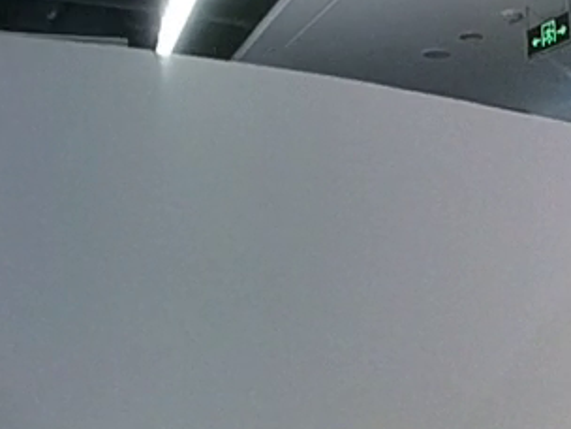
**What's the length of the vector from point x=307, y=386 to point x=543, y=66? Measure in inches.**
134.7

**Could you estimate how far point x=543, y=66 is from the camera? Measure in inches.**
140.3

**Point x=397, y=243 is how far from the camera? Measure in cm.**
74.6

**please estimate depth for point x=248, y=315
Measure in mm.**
689

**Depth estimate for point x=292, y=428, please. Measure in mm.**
699

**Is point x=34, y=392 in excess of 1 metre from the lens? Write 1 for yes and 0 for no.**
0

